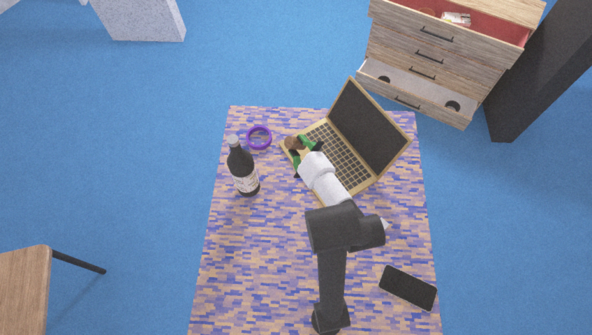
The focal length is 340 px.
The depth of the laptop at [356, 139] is 117 centimeters.
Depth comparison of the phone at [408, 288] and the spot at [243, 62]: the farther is the spot at [243, 62].
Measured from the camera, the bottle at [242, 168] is 96 centimeters away.
